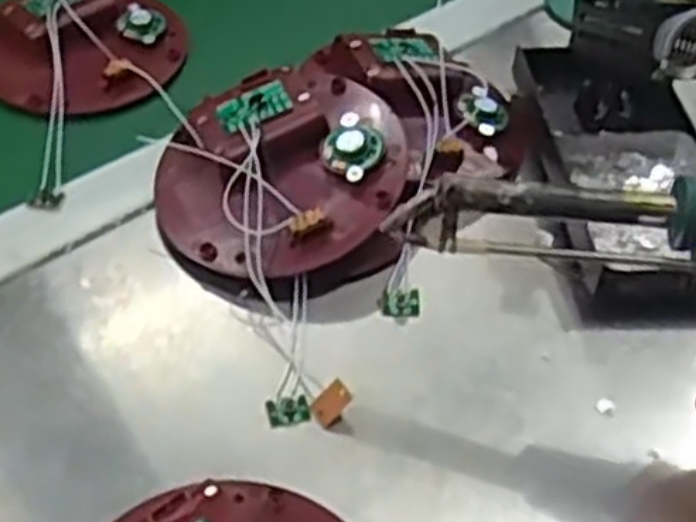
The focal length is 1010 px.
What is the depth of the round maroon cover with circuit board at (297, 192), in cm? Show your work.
Opposite edges: (154, 178), (409, 178)
True span ~ 12.2 cm
Span in the image = 409 - 154 = 255 px
Distance from the camera = focal length * true span / span in the image = 1010 * 12.2 / 255 = 48.3 cm
